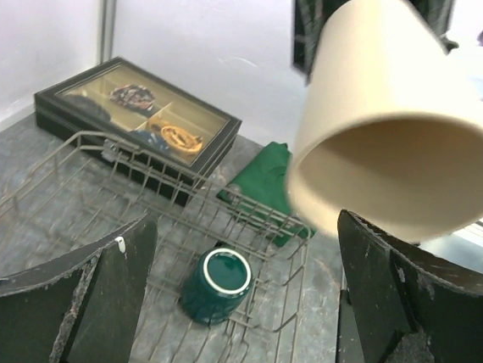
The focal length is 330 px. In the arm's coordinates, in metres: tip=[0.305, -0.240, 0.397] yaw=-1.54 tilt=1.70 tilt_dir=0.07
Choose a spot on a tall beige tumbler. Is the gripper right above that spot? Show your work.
Tall beige tumbler: at (399, 147)
Where the gripper would land: below the picture
Offset right in the picture: about 0.077 m
Offset up in the picture: about 0.046 m
Picture right, in the arm's axes = (cos(yaw), sin(yaw)) = (cos(-1.54), sin(-1.54)) = (0.031, -1.000)
Picture up, in the arm's axes = (-sin(yaw), cos(yaw)) = (1.000, 0.031)
Move = offset right * picture right + offset up * picture up = 0.077 * (0.031, -1.000) + 0.046 * (1.000, 0.031) = (0.048, -0.076) m
Goal = tip + move = (0.305, -0.240) + (0.048, -0.076) = (0.353, -0.316) m
Distance to move = sqrt(0.048^2 + (-0.076)^2) = 0.090 m
Lined up (within 0.02 m)? 0.090 >= 0.02, so no
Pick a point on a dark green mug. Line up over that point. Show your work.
Dark green mug: at (218, 284)
Where the gripper would land: below the picture
Offset right in the picture: about 0.047 m
Offset up in the picture: about 0.134 m
Picture right, in the arm's axes = (cos(yaw), sin(yaw)) = (cos(-1.54), sin(-1.54)) = (0.031, -1.000)
Picture up, in the arm's axes = (-sin(yaw), cos(yaw)) = (1.000, 0.031)
Move = offset right * picture right + offset up * picture up = 0.047 * (0.031, -1.000) + 0.134 * (1.000, 0.031) = (0.135, -0.043) m
Goal = tip + move = (0.305, -0.240) + (0.135, -0.043) = (0.440, -0.283) m
Distance to move = sqrt(0.135^2 + (-0.043)^2) = 0.142 m
Lined up before the move (within 0.02 m)? 0.142 >= 0.02, so no
